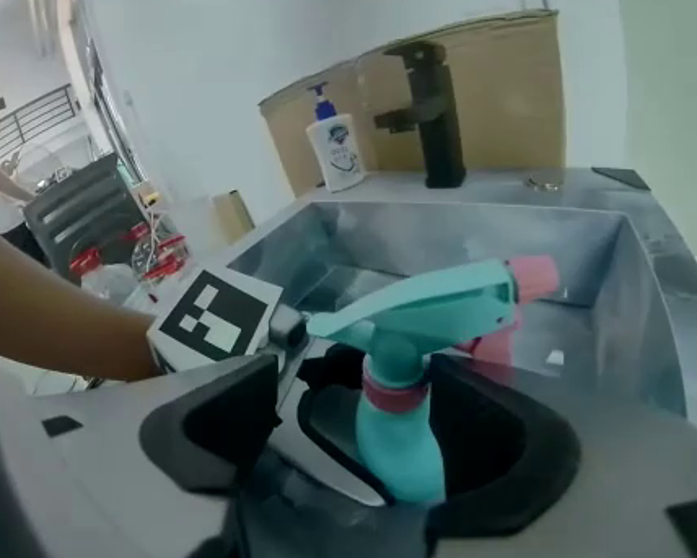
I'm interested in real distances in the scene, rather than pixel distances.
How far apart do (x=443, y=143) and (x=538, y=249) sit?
0.167 m

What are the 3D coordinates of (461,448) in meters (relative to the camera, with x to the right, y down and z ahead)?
(0.037, 0.058, 0.072)

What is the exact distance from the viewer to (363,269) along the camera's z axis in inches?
17.09

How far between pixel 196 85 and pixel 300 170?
1.745 ft

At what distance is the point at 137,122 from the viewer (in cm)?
110.5

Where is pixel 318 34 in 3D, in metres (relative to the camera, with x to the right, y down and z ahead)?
(-0.061, -0.449, 0.321)

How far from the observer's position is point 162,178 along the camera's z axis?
1356mm

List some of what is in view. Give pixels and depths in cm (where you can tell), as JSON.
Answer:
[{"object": "white pump bottle", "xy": [334, 147], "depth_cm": 34.7}, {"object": "black faucet", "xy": [438, 117]}]

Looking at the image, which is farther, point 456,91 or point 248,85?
point 248,85

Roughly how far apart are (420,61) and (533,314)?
32.9 centimetres

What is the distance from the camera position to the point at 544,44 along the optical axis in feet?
0.537

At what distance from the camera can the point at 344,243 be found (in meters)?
0.419

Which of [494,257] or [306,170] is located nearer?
[494,257]

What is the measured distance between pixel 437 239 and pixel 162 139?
58.46 inches

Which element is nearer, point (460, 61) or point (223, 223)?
point (460, 61)

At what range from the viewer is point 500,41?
19.1cm

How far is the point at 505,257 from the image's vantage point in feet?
0.869

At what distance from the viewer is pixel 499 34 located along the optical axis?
0.610 ft
